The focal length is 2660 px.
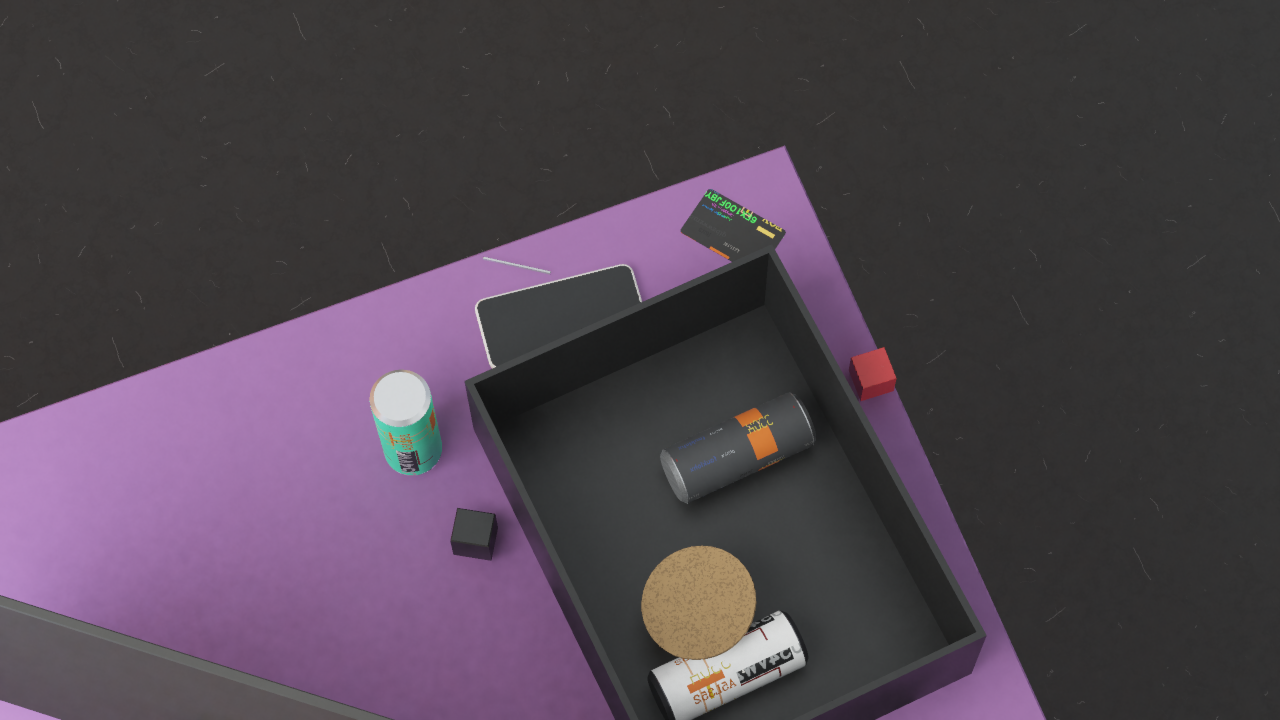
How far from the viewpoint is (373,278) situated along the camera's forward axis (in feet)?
11.395

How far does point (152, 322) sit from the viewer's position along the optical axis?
3.453m

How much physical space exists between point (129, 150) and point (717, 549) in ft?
4.959

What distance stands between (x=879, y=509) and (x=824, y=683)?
0.165 meters

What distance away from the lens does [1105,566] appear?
10.878 feet

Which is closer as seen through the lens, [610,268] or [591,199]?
[610,268]

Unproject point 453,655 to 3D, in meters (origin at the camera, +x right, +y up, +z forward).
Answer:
(-0.165, -0.261, 2.345)

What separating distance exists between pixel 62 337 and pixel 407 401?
1.280m

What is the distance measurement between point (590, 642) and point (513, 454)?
24.2 centimetres

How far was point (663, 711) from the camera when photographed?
2295 millimetres

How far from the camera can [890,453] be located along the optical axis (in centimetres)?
241.2

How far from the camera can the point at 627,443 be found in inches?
95.08

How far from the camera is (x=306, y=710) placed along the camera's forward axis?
6.192 feet

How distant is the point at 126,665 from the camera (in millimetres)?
1944

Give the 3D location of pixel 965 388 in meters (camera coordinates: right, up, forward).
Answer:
(0.418, -0.037, 3.407)

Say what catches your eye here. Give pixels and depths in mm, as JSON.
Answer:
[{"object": "can", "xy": [729, 670], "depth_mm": 2281}, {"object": "block", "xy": [474, 534], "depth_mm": 2344}]

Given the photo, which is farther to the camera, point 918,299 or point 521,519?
point 918,299
